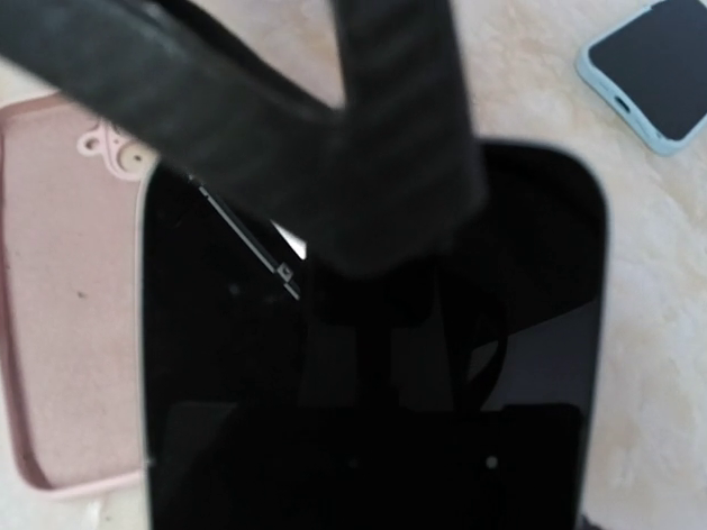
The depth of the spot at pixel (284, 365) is 85 millimetres.
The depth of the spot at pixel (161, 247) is 81 millimetres.
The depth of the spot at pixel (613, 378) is 221 millimetres.
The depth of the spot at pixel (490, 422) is 82 millimetres.
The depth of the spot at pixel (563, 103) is 279 millimetres.
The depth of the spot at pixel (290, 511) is 85 millimetres.
